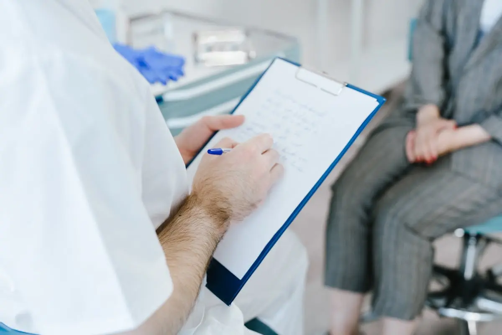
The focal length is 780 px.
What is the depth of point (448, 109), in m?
1.51
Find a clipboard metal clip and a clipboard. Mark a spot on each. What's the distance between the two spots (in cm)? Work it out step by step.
Clipboard metal clip: pixel (320, 81), depth ~ 111.0 cm
Clipboard: pixel (315, 83), depth ~ 111.2 cm
Gap in the image plane ~ 0.8 cm
Depth gap = 111.2 - 111.0 = 0.2 cm
Straight-line distance = sqrt(gap in the image plane**2 + depth gap**2) = sqrt(0.8**2 + 0.2**2) = 0.8 cm
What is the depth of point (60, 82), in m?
0.77
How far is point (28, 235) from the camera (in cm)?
78.4
